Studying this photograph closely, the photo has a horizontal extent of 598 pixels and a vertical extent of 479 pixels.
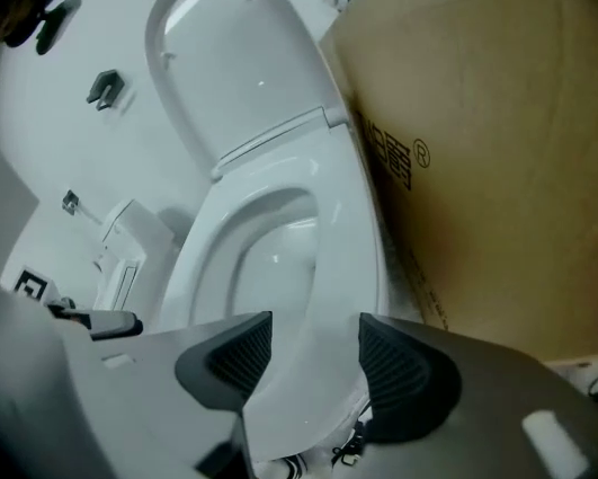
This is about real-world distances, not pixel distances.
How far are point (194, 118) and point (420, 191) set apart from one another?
1.734ft

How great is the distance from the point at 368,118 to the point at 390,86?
12.3 cm

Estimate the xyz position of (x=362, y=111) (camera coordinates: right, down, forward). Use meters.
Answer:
(0.116, -0.247, 0.262)

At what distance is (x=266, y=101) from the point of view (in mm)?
317

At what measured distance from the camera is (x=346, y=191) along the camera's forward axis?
0.204 metres

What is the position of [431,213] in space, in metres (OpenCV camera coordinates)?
(0.168, -0.032, 0.177)

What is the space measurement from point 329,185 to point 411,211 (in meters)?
0.152

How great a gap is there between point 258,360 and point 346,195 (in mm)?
187

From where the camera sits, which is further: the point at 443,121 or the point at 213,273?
the point at 213,273

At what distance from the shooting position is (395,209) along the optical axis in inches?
13.21

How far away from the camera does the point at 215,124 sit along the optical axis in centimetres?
36.4

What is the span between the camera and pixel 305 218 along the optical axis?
0.399m

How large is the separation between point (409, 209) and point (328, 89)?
0.283 metres

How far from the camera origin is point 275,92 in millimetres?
300

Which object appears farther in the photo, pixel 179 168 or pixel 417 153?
pixel 179 168

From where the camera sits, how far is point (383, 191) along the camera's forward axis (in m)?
0.378

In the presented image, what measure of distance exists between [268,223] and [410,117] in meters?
0.336

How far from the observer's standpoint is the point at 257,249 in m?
0.409

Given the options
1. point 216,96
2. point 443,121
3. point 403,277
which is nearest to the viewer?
point 443,121

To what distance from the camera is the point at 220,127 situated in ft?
1.210

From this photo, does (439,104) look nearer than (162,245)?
Yes

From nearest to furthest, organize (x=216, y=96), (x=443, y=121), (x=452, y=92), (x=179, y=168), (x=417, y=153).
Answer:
1. (x=452, y=92)
2. (x=443, y=121)
3. (x=417, y=153)
4. (x=216, y=96)
5. (x=179, y=168)

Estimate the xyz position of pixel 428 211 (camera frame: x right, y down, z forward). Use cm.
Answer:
(17.1, -3.6, 18.6)
